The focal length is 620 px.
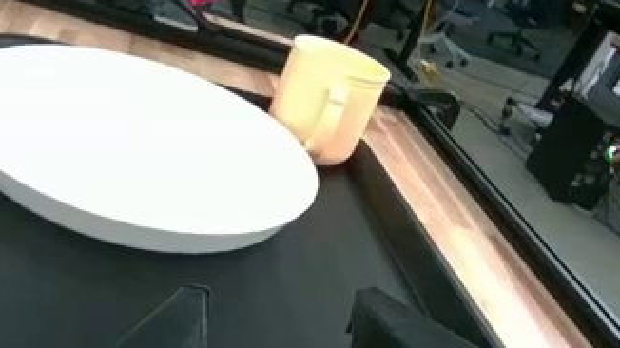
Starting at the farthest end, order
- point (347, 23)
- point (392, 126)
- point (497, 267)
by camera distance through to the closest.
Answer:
point (347, 23) → point (392, 126) → point (497, 267)

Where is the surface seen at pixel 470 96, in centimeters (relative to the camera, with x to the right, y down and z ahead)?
(110.3, -53.6, 454.2)

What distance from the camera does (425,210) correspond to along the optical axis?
1.821 ft

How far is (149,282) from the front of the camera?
0.330m

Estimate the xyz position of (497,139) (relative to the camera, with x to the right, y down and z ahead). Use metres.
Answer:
(1.141, -0.203, 4.018)

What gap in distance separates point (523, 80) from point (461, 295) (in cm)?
462.7

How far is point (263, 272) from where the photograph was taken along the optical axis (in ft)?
1.251

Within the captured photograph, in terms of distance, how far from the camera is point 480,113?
14.131ft

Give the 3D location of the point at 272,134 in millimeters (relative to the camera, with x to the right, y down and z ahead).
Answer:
(-32, -32, 511)

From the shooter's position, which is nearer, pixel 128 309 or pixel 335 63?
pixel 128 309

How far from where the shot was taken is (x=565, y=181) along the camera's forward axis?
3455 mm

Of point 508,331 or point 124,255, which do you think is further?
point 508,331

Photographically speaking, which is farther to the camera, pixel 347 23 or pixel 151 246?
pixel 347 23

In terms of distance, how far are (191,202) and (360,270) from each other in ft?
0.412

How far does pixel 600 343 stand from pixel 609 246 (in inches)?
117.17

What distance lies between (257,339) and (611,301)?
2635 mm

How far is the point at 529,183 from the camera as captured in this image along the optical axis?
3.550 m

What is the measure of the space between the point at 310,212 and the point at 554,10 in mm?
4362

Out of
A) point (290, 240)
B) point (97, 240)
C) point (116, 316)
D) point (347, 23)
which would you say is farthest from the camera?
point (347, 23)

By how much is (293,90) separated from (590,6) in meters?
3.753

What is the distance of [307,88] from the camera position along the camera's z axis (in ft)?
1.732

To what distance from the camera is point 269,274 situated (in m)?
0.384

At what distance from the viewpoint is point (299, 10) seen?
3911 millimetres
